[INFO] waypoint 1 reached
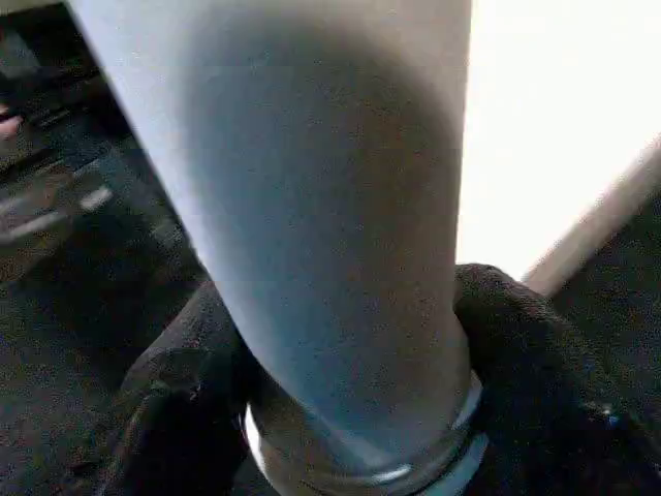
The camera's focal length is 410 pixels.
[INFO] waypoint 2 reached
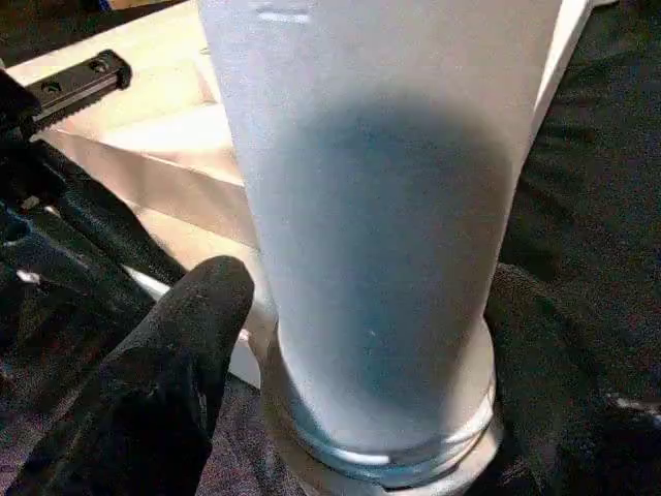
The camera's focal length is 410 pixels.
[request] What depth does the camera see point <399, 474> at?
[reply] That's 7.8 cm.
